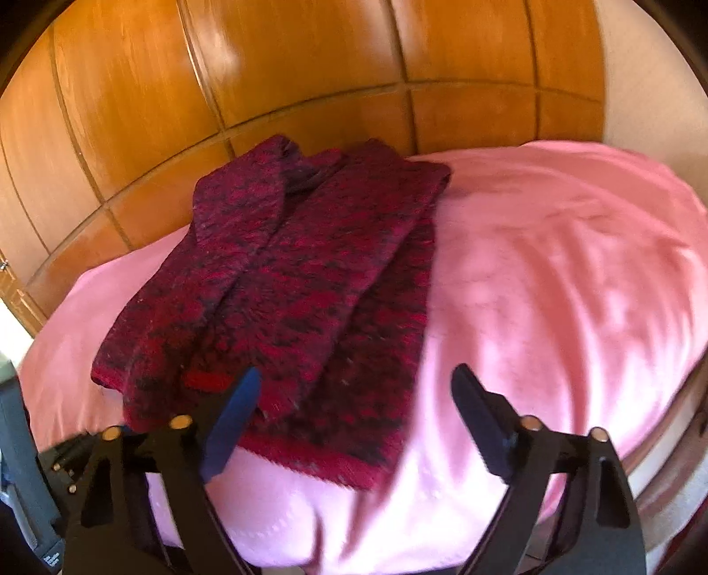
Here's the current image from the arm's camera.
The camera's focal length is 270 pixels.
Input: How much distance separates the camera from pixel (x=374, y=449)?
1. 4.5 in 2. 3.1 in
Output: 1.
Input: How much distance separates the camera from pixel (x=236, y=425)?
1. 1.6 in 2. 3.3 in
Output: 2.
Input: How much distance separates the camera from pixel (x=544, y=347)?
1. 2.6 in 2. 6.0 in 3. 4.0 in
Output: 2.
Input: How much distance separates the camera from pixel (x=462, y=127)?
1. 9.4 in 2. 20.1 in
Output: 2.
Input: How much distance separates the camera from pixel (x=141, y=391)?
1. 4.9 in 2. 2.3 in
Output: 1.
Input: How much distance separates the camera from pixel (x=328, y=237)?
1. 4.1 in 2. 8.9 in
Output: 2.
